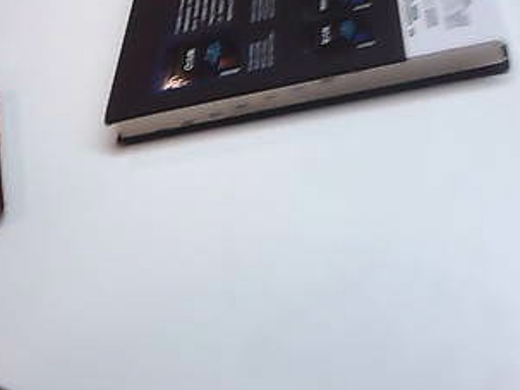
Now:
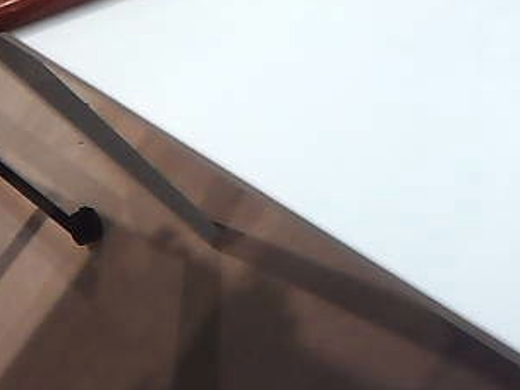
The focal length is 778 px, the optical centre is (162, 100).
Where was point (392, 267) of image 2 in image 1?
out of view
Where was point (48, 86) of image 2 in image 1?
out of view
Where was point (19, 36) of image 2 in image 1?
out of view
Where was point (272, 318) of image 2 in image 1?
out of view
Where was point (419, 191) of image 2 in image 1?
out of view
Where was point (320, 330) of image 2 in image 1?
out of view
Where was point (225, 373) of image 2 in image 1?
out of view
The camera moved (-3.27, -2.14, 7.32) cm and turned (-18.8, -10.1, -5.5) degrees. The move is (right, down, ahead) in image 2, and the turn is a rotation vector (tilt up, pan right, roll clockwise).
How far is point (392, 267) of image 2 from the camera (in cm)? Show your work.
In image 1: out of view, so can't triangulate
Depth ≈ 31.5 cm
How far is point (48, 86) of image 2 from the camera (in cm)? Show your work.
In image 1: out of view, so can't triangulate
Depth ≈ 92.1 cm
